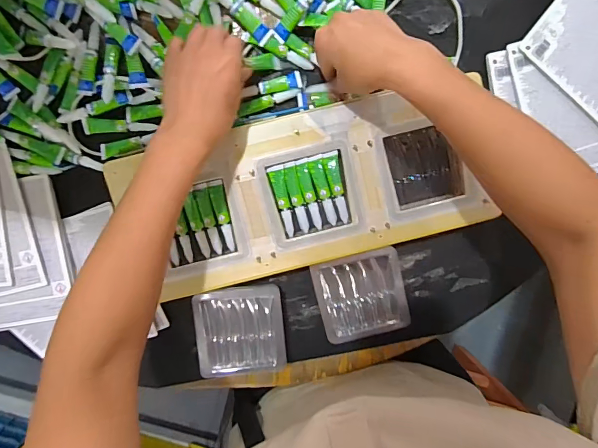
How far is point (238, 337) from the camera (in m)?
0.474
